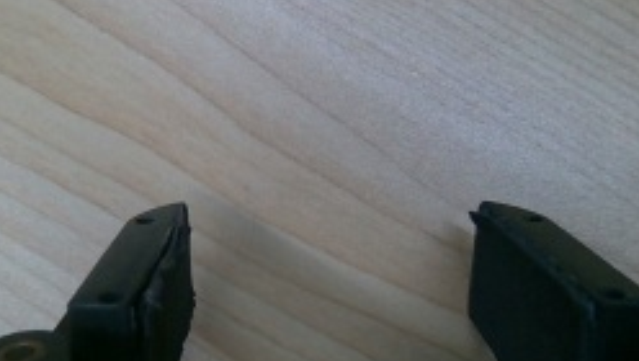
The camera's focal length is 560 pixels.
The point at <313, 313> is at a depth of 0.130 metres.
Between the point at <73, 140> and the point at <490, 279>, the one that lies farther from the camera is the point at <73, 140>.
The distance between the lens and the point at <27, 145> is 0.136 metres.
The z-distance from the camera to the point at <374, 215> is 0.132 metres.
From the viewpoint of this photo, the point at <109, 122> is 0.136 metres away.
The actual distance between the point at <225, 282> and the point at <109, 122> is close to 0.049 metres.
